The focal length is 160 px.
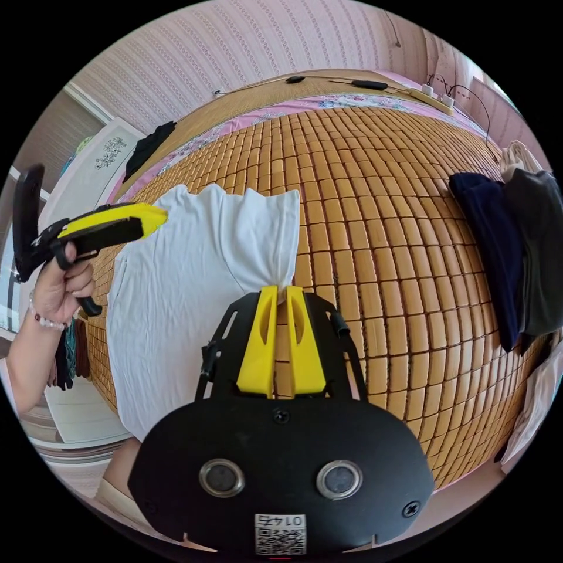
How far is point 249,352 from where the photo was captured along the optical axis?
71 mm

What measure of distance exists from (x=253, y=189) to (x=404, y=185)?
229 millimetres

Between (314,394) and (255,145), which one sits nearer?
(314,394)

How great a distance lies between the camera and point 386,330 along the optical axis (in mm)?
140

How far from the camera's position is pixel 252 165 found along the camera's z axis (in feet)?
0.819

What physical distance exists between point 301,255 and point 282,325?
80mm

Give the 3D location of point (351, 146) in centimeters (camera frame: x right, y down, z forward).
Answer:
(11.8, -24.0, 20.4)

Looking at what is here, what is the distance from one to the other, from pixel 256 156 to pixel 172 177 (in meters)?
0.307

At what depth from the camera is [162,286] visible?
243 mm

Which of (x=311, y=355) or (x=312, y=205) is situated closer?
(x=311, y=355)

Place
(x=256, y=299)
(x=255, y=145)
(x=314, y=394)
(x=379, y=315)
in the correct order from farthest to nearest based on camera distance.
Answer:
1. (x=255, y=145)
2. (x=379, y=315)
3. (x=256, y=299)
4. (x=314, y=394)

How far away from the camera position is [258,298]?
0.104 meters

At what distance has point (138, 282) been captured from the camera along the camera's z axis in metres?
0.268

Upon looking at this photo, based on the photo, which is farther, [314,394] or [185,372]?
[185,372]

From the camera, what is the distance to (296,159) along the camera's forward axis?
0.226 metres

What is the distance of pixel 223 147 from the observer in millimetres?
307

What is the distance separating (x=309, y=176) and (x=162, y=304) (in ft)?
1.013

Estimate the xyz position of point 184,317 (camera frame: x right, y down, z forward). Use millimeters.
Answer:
(-143, 44, 212)

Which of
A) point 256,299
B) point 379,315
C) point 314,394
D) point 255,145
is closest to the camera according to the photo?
point 314,394

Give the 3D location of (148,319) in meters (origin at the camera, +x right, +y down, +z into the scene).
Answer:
(-0.244, 0.058, 0.237)

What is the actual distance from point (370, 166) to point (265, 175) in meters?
0.168

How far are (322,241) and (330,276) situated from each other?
0.042 meters

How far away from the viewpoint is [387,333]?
0.456 feet
